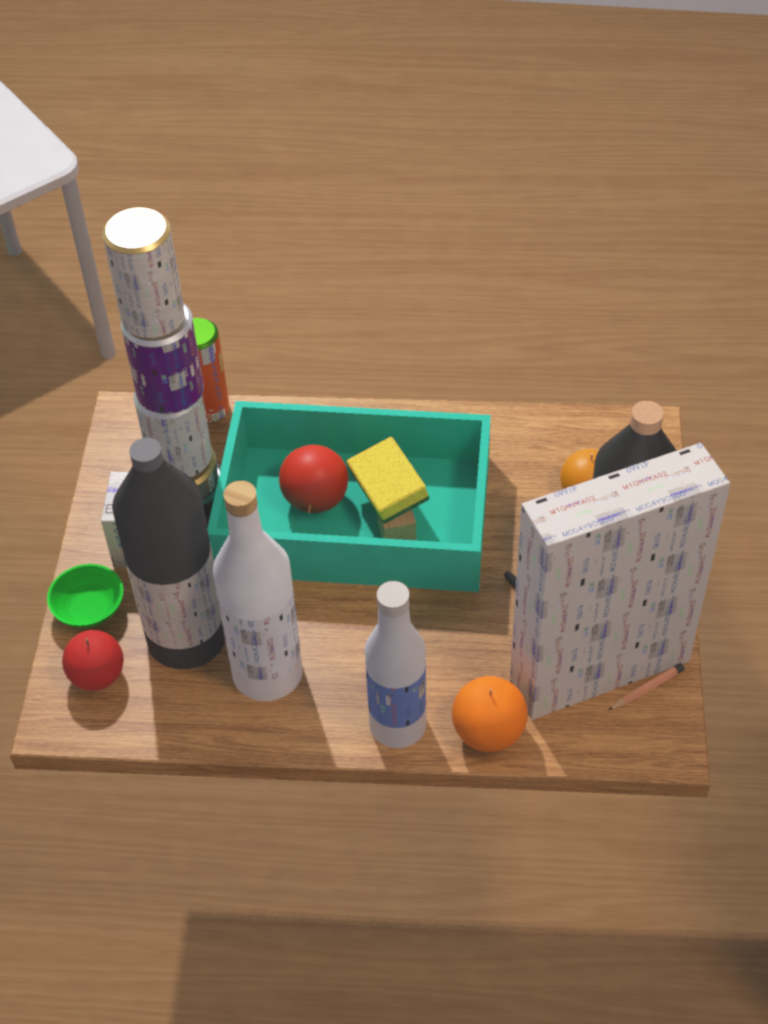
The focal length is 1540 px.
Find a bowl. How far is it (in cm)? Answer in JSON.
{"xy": [85, 595], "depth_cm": 173.1}
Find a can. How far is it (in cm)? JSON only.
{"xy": [144, 272], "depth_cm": 150.4}
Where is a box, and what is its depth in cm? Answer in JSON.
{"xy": [613, 578], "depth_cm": 147.1}
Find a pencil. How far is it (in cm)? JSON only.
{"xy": [649, 685], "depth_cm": 163.1}
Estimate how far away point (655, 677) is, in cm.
163.9
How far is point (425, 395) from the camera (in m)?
2.907
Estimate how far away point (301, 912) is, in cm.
226.4
